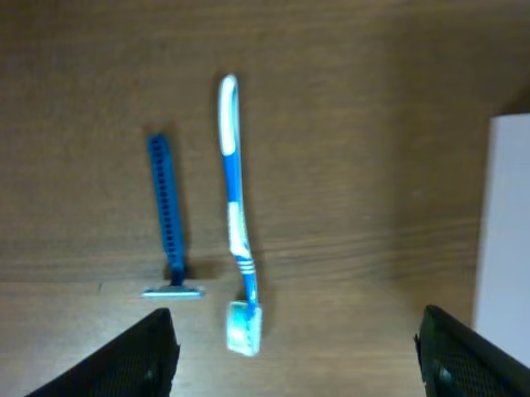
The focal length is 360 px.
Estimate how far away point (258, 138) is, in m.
0.237
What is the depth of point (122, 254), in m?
0.262
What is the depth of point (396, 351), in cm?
25.9
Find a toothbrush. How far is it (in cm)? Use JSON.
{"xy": [244, 325], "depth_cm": 25.0}
